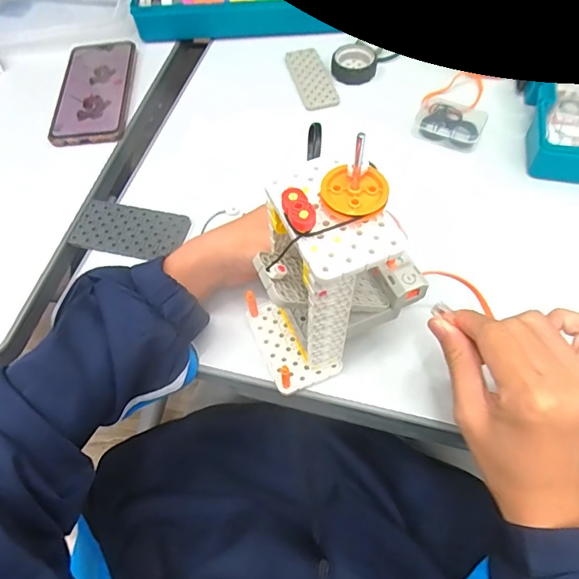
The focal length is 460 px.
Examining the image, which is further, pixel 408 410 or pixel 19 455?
pixel 408 410

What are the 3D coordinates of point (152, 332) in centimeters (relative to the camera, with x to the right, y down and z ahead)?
(-9.0, 2.8, 30.3)

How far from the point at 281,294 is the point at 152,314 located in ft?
0.334

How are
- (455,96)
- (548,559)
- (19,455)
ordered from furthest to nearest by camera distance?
(455,96)
(19,455)
(548,559)

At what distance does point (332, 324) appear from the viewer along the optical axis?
282 millimetres

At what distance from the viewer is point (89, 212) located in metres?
0.422

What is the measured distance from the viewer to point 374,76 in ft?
1.660

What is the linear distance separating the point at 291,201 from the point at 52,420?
0.215m

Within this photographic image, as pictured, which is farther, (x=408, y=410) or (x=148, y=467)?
(x=148, y=467)

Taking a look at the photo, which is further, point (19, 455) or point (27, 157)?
point (27, 157)

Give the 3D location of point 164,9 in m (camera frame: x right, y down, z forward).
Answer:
(-0.145, -0.323, 0.535)

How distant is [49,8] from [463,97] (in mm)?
549

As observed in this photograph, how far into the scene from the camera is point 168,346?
310 millimetres

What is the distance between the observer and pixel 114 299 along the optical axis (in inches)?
11.87

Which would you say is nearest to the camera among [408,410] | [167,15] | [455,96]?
[408,410]

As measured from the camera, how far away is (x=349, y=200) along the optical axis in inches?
9.20

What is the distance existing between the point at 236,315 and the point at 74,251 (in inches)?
6.44

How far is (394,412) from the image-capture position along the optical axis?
0.333 m

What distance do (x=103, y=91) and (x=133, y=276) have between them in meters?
0.287

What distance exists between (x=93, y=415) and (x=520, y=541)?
10.88 inches

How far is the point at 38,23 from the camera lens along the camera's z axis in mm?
601

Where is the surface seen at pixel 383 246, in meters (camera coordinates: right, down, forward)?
(0.047, -0.021, 0.231)

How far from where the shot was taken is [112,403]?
1.056 feet
